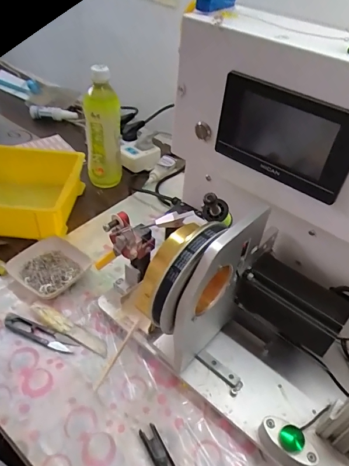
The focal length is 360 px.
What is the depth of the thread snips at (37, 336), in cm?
46.8
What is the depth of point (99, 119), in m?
0.645
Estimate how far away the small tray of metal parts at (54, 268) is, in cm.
54.2
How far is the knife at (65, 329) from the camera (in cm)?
47.7
